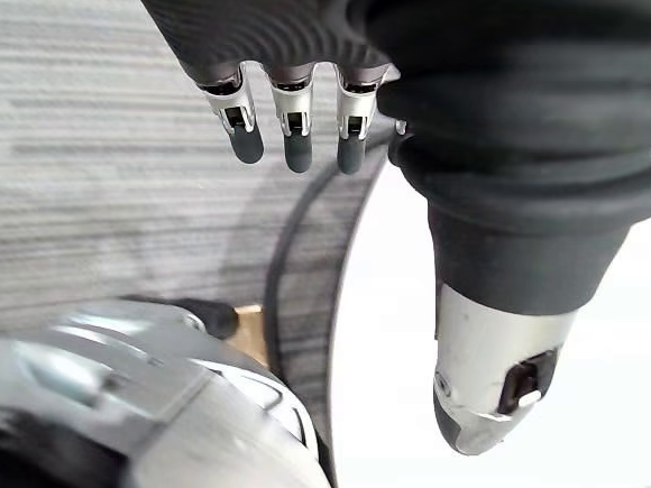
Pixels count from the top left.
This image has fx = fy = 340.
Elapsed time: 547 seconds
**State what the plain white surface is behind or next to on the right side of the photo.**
The white surface is behind the large black and silver robotic digit.

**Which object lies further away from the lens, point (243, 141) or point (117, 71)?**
Point (117, 71), it's more distant.

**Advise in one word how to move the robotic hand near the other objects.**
Carefully

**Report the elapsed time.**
The elapsed time is 547 seconds.

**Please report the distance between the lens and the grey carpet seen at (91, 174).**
The grey carpet seen at (91, 174) sits about 21 inches away.

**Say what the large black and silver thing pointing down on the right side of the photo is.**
It is a finger or thumb of a robotic hand.

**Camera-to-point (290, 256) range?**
24 inches.

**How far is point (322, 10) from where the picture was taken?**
Around 3 inches.

